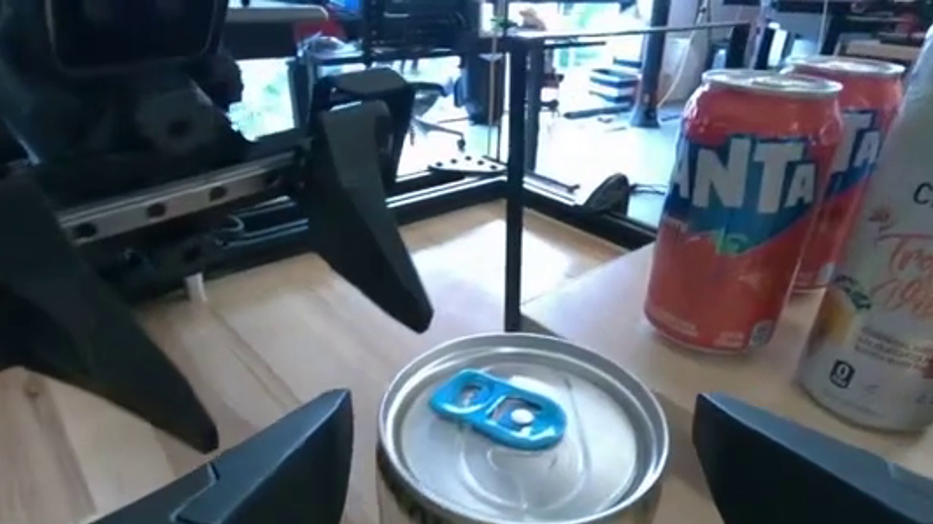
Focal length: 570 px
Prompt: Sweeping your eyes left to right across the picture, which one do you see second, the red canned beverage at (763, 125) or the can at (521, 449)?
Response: the red canned beverage

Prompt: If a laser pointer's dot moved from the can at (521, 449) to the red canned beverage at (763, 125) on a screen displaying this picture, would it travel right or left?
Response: right

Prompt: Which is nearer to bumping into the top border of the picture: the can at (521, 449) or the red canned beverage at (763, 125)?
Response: the red canned beverage

